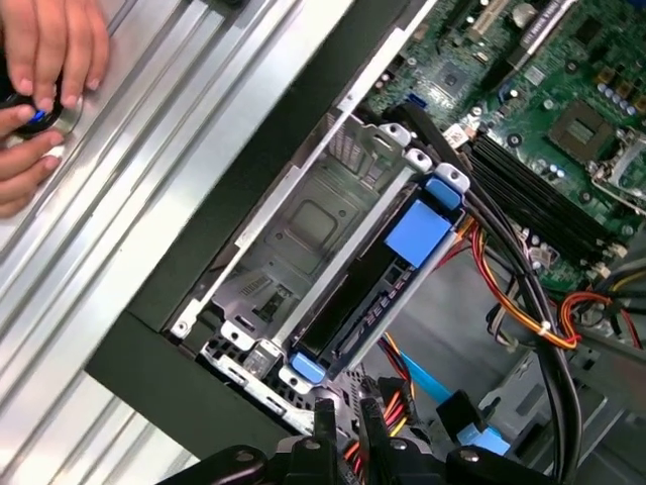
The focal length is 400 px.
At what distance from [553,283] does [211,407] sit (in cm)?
28.6

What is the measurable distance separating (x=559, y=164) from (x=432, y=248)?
20.7 centimetres

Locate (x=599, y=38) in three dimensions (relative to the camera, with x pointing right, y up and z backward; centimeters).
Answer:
(22.3, 16.8, -31.9)

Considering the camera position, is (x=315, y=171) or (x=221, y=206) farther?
(x=315, y=171)

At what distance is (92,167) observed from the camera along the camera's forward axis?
0.353 metres

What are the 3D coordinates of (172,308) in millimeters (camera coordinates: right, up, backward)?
(-67, -27, -177)

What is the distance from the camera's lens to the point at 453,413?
5.83 inches

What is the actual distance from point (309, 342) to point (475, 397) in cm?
22.6

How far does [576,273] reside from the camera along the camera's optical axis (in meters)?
0.327

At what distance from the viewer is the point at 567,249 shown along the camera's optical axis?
0.322 metres

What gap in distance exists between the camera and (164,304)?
0.579 ft

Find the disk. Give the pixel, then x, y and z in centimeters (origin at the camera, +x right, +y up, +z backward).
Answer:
(419, 227), at (4.5, 0.9, -18.9)

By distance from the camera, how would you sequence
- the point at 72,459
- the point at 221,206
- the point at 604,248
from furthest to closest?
the point at 72,459 → the point at 604,248 → the point at 221,206

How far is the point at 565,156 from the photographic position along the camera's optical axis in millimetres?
324

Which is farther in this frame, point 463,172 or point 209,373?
point 463,172

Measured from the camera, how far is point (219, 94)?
0.346 metres

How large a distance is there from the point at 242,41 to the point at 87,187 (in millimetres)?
188

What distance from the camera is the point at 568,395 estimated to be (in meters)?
0.233
